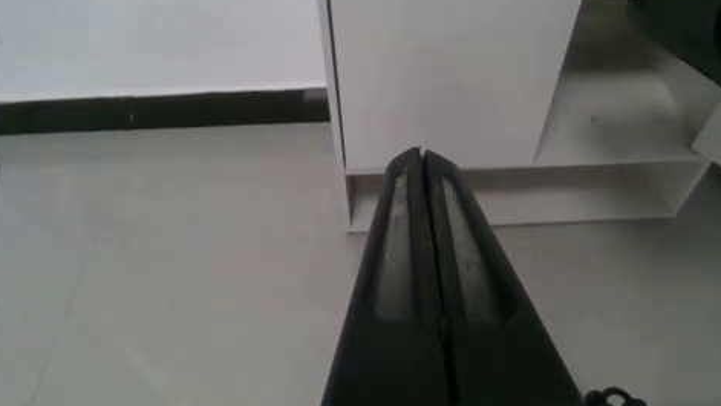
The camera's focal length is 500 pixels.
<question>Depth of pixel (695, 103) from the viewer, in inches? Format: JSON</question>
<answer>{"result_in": 21.9}</answer>
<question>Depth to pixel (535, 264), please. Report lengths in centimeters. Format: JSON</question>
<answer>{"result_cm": 62.5}</answer>
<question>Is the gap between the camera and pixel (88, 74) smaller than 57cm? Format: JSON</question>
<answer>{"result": false}</answer>
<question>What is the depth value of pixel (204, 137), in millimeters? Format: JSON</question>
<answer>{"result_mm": 769}</answer>
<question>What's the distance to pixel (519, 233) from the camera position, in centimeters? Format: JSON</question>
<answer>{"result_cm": 65.5}</answer>
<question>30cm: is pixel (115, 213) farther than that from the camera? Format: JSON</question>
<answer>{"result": true}</answer>
